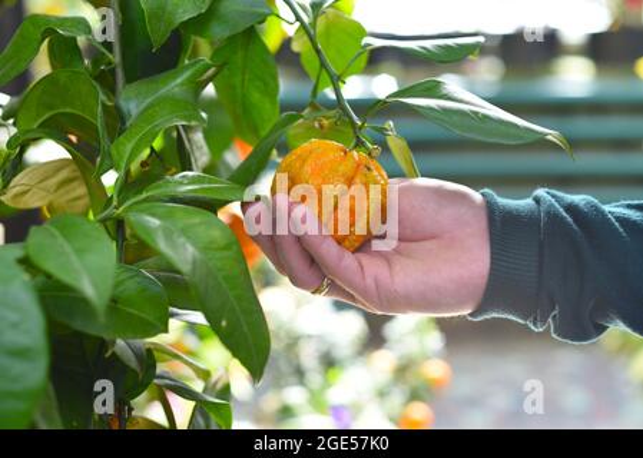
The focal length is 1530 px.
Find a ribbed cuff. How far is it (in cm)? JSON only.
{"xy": [511, 261], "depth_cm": 105.2}
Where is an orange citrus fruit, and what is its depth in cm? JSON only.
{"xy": [342, 198], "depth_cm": 93.3}
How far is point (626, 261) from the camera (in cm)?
105.9
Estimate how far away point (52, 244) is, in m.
0.734
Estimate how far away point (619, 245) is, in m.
1.064
